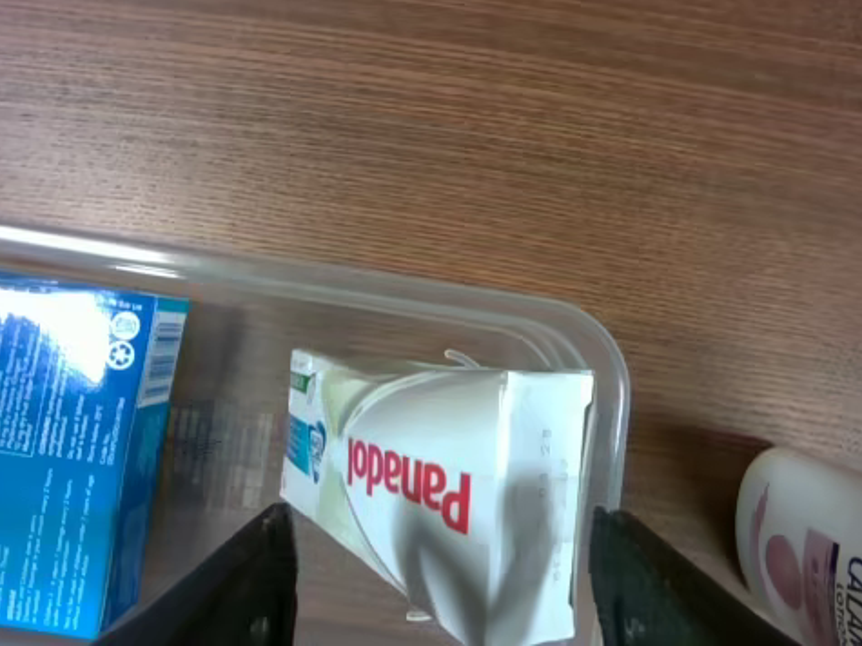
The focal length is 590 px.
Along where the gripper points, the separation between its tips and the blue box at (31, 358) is 8.8 cm.
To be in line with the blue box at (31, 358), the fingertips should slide 13.4 cm to the left.
